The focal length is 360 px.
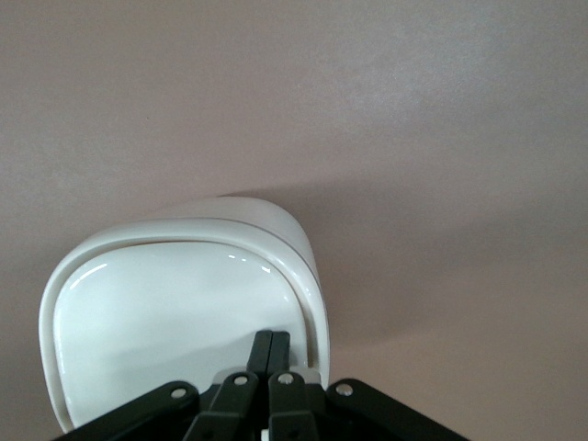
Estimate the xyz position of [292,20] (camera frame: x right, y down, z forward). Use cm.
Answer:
(-0.4, -14.3, 25.0)

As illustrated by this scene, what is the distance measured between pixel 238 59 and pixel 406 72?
12.2 centimetres

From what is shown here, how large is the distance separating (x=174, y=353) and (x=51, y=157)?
211 millimetres

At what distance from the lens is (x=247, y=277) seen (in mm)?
141

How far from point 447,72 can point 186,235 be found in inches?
8.78

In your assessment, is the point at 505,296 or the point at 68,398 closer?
the point at 68,398

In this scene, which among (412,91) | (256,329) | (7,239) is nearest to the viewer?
(256,329)

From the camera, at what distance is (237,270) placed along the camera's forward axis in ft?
0.460

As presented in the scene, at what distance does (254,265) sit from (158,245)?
3.8 cm

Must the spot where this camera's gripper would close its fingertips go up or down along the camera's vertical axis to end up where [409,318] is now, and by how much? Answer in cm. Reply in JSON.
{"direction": "down", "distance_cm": 2.7}

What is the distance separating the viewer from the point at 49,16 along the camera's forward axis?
252 millimetres

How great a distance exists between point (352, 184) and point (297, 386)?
0.189 metres

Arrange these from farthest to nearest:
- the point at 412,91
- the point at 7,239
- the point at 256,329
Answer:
the point at 7,239 > the point at 412,91 > the point at 256,329

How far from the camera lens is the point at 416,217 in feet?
0.906

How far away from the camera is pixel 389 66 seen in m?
0.255

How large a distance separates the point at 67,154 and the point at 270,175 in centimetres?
15.8

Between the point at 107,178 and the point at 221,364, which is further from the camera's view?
the point at 107,178

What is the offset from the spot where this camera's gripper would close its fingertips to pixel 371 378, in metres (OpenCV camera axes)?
(0.073, 0.083, 0.150)

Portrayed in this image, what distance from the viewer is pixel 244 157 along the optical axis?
0.269m

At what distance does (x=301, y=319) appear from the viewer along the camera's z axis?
0.483 ft

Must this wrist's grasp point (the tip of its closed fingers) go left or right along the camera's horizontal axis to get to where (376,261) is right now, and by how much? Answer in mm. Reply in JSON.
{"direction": "right", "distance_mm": 72}

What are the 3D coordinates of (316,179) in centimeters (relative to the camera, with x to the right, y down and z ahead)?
(1.4, -3.2, 27.1)

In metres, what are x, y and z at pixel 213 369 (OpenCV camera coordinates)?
(-0.037, 0.065, 0.154)

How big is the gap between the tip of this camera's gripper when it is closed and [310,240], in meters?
0.133

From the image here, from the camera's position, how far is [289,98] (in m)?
0.260

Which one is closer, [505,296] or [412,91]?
[412,91]

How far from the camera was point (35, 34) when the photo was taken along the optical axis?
0.254 meters
